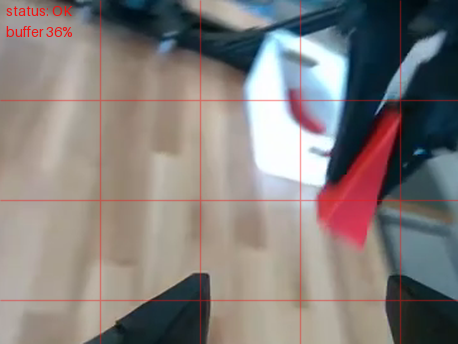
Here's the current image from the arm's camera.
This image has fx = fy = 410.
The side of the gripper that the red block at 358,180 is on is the right.
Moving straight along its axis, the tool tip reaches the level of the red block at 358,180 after 0.090 meters.
